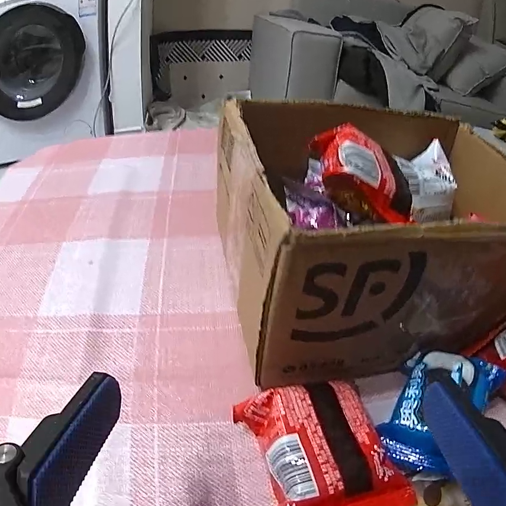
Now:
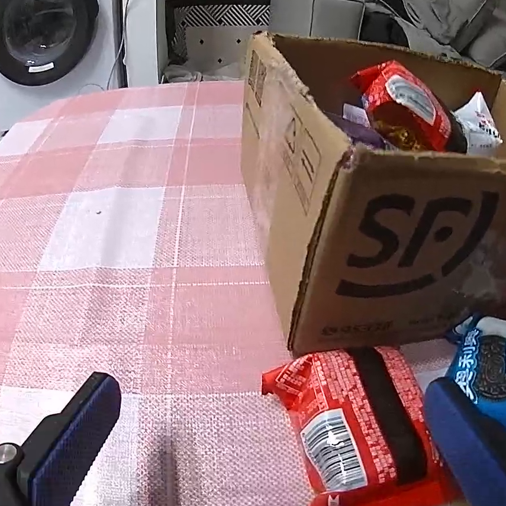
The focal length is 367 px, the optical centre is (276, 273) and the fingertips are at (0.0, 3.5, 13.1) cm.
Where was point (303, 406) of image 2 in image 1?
[267, 432]
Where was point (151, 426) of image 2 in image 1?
[141, 450]
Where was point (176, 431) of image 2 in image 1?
[162, 454]
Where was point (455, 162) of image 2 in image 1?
[380, 233]
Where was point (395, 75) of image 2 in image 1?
[347, 140]
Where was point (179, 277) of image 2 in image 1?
[162, 322]
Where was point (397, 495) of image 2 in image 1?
[347, 505]
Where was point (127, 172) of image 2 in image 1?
[115, 224]
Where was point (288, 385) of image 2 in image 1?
[255, 415]
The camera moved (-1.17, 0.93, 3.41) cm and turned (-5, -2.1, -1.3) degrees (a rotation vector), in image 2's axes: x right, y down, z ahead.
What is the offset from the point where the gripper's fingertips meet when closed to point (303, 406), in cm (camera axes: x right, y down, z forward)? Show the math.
Match in image 1: (267, 432)
Lens distortion: significant, but it mostly cancels in the depth
Corrected for the turn = (267, 432) rotated by (5, 2.1, 1.3) degrees = (277, 395)
Parallax in x = 277 − 303 = -26 px
Pixels from centre = 277 − 276 = 1 px
Depth = (focal length × move right − pixels from centre × move ahead) / parallax = (367 × (-1.17) − 1 × 3.41) / (-26) = (-429.39 − 3.41) / (-26) = -432.8 / (-26) = 16.6 cm
Right of the camera ≈ 1.3 cm
Down from the camera ≈ 6.3 cm
Offset = (right, down, depth) − fingertips = (1.3, 6.3, 16.6) − (0.0, 3.5, 13.1) = (1.3, 2.8, 3.5) cm
If I closed now, would that point be between the fingertips? no
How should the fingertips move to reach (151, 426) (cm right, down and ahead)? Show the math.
Match in image 1: (141, 450)
Lens distortion: too large to triangulate
Depth ≈ 16.0 cm
Right of the camera ≈ -6.1 cm
Down from the camera ≈ 7.5 cm
Offset = (right, down, depth) − fingertips = (-6.1, 7.5, 16.0) − (0.0, 3.5, 13.1) = (-6.1, 4.0, 2.9) cm
If I closed now, would that point be between the fingertips? no
